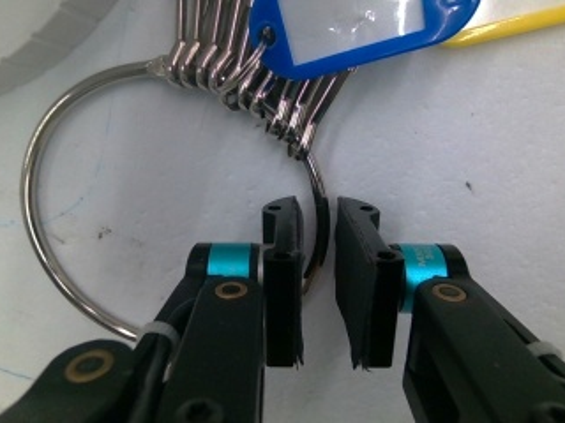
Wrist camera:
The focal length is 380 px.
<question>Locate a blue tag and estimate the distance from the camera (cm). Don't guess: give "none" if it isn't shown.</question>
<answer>(357,30), 7.9 centimetres</answer>
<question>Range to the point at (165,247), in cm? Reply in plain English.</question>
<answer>The point at (165,247) has a depth from the camera of 11.4 centimetres.</answer>
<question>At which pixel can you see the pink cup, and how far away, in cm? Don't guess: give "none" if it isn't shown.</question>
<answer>none</answer>
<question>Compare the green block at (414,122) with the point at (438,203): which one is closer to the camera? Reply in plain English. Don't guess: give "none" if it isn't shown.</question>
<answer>none</answer>
